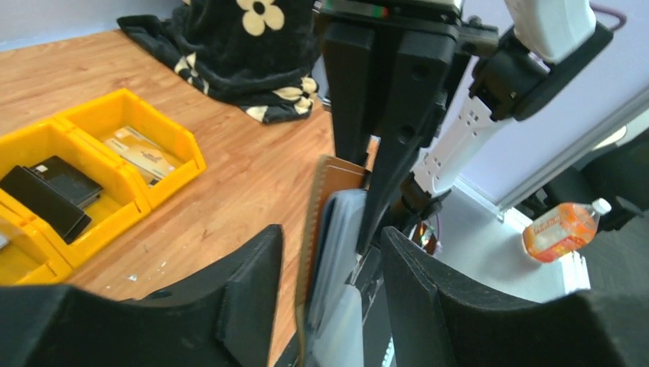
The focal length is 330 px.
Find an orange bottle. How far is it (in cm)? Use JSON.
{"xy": [562, 229], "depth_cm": 76.0}
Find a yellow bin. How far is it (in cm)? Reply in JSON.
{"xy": [165, 183], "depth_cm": 50.2}
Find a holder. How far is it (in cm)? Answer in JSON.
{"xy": [325, 221], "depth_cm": 14.9}
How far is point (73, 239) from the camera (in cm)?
42.1
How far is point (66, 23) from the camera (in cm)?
65.4
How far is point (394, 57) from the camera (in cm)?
14.5
